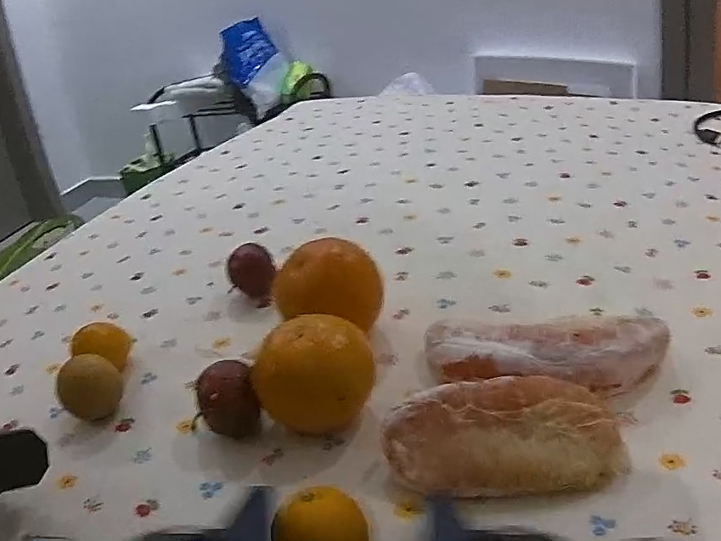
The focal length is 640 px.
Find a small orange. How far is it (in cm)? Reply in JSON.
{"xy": [328, 275], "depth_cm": 22.9}
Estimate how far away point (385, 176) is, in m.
0.387
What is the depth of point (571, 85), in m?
1.512
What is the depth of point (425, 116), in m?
0.489
